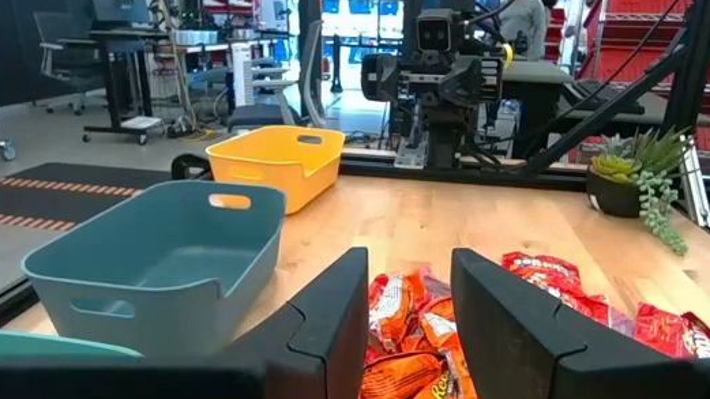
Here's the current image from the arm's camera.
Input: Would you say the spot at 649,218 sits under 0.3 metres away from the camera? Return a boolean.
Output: false
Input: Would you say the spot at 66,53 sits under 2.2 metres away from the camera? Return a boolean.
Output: false
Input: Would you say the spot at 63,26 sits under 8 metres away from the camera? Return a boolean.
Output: true
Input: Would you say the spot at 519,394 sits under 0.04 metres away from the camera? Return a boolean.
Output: false
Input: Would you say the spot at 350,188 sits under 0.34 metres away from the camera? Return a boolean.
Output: false
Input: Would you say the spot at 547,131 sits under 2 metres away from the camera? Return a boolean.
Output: true
